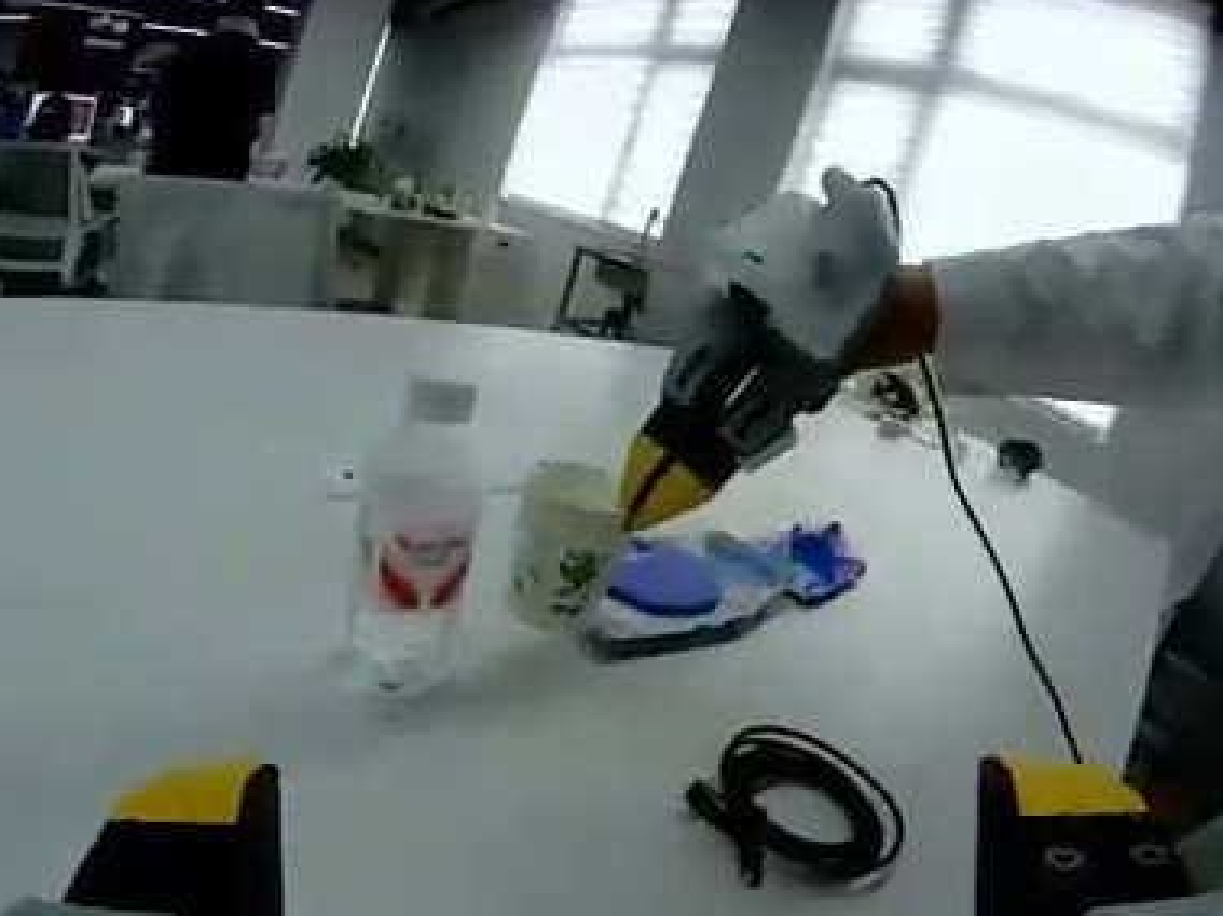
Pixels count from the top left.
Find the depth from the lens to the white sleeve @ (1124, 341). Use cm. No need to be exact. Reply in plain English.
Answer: The white sleeve @ (1124, 341) sits 29 cm from the camera.
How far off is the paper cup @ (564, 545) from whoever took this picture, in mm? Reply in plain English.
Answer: The distance from the camera to the paper cup @ (564, 545) is 360 mm.
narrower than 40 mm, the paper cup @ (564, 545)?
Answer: No.
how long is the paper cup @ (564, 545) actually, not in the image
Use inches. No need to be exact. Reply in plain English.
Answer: The longest measurement of the paper cup @ (564, 545) is around 4 in.
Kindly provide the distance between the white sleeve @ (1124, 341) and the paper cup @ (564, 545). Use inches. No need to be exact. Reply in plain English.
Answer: As the crow flies, the white sleeve @ (1124, 341) to the paper cup @ (564, 545) is 13 in.
